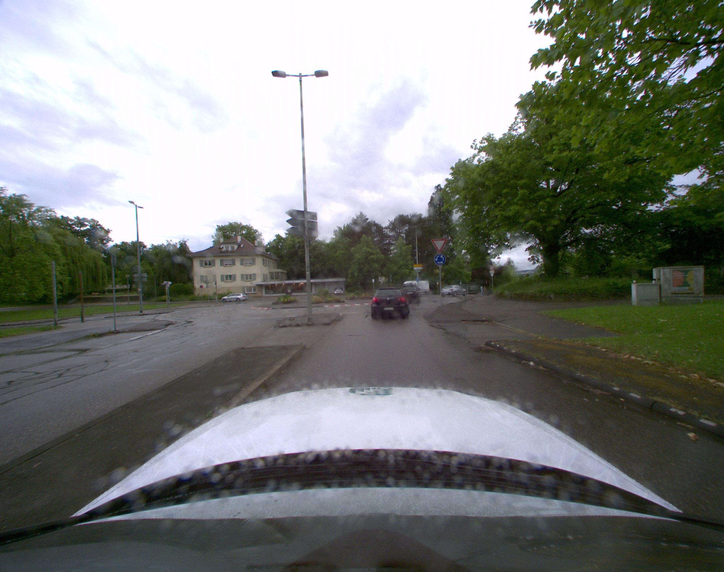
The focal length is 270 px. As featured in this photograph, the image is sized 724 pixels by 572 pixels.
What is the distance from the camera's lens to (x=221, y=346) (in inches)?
296

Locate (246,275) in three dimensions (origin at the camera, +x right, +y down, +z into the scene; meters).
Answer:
(-25.04, -1.86, 56.44)

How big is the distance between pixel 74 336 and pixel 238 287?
154 ft

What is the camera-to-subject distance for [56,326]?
14.2m

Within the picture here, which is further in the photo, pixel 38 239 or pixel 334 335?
pixel 38 239

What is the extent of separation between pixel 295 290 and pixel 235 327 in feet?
154

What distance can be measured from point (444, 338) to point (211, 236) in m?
77.9

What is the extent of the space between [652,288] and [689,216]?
9.54 meters

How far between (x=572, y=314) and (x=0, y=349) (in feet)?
65.9

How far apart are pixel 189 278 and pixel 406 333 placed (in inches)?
2470

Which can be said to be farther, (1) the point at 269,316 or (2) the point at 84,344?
(1) the point at 269,316

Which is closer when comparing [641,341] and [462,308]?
[641,341]

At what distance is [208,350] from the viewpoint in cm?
711

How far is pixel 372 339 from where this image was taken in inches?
305

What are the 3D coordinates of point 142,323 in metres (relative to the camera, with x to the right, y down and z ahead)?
(-12.75, 2.16, 15.34)

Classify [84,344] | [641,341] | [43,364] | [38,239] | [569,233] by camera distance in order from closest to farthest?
[641,341], [43,364], [84,344], [569,233], [38,239]

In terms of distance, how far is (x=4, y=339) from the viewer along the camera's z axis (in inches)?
423

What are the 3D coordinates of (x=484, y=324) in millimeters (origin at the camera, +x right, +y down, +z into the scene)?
(4375, 1462, 10102)

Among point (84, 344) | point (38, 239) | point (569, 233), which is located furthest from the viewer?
point (38, 239)

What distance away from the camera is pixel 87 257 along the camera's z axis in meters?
54.2

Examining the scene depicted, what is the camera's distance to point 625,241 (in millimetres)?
18386

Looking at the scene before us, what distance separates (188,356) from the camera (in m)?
6.58

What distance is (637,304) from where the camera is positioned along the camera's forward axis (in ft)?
33.1
